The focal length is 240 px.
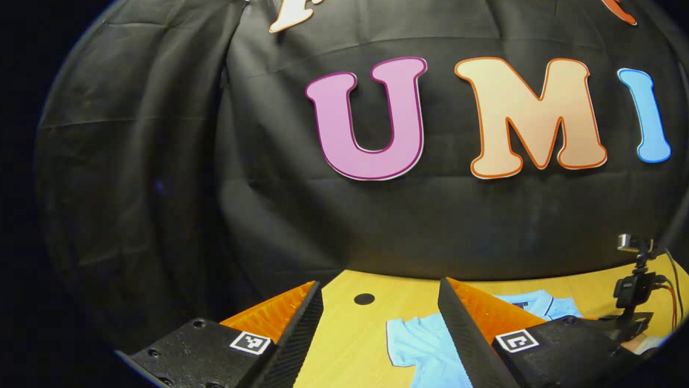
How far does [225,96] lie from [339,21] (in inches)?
18.60

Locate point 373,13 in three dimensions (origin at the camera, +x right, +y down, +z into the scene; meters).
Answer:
(0.052, -0.541, 0.453)

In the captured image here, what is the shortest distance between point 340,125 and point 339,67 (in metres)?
0.175

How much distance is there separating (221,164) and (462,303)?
0.816m

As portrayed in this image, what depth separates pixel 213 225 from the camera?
0.736 metres

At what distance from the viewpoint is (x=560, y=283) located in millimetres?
352

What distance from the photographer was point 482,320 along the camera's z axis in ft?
0.277

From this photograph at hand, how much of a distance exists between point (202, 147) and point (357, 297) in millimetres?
697

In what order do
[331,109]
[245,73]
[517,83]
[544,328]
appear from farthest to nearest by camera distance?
1. [245,73]
2. [331,109]
3. [517,83]
4. [544,328]

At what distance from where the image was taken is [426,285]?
1.800 feet

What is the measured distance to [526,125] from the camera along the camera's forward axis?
339 millimetres

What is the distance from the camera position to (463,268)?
0.508m

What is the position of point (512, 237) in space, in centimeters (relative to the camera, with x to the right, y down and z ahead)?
(36.2, 11.3, 41.5)

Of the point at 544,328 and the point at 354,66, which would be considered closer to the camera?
the point at 544,328

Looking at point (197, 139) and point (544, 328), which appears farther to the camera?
point (197, 139)

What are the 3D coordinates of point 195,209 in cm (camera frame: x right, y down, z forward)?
(-49.1, 6.2, 66.5)

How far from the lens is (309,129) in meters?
0.585

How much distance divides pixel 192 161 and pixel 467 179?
0.779 m

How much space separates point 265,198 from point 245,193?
0.083 metres

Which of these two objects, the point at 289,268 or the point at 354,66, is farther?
the point at 289,268

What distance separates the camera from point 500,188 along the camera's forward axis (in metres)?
0.399

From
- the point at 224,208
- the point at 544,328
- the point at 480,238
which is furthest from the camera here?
the point at 224,208

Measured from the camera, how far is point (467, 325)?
0.084 metres
